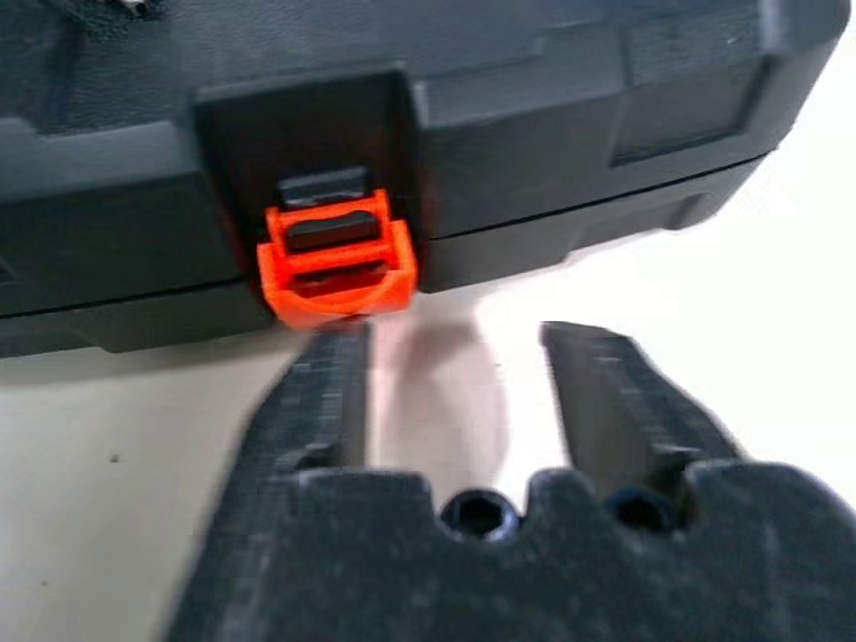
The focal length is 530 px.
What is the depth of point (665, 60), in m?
0.09
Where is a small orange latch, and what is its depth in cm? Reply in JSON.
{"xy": [328, 273], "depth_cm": 10.2}
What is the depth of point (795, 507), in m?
0.06
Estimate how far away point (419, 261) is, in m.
0.12
